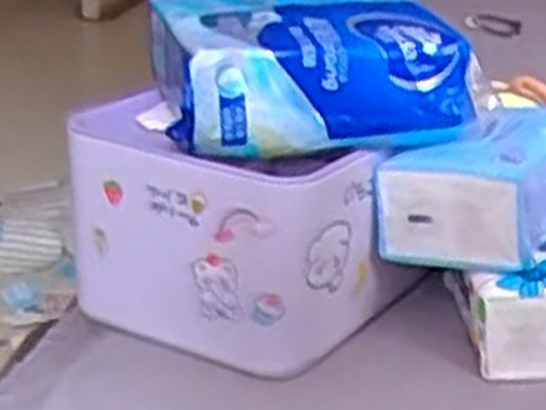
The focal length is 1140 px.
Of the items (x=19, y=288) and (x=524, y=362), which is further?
(x=19, y=288)

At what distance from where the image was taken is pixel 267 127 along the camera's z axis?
0.600 meters

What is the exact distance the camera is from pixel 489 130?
2.091 feet

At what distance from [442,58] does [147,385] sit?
0.242 meters

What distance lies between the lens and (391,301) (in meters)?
0.709

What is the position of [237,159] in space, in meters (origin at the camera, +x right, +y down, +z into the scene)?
(-0.019, -0.024, 0.599)

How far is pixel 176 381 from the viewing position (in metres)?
0.634

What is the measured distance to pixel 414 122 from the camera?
622 mm

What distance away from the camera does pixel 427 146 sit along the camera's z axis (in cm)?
63.4

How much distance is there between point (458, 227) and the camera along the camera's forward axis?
61.7 cm

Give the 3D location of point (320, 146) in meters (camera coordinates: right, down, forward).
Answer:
(0.026, -0.032, 0.614)

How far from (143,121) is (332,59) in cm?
14.9

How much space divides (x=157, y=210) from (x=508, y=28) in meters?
0.840

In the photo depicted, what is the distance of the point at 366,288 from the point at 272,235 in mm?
107

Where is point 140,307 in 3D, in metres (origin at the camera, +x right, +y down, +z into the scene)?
(-0.074, 0.058, 0.646)

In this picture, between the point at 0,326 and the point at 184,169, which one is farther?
the point at 0,326

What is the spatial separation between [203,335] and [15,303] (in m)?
1.183

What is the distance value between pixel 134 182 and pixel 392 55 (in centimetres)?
15.4

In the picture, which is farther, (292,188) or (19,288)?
(19,288)

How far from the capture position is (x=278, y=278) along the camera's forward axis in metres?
0.601

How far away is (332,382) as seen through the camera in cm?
61.9

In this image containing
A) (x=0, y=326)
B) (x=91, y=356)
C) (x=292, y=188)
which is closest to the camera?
(x=292, y=188)

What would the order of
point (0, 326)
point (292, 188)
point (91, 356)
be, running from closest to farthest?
point (292, 188) → point (91, 356) → point (0, 326)
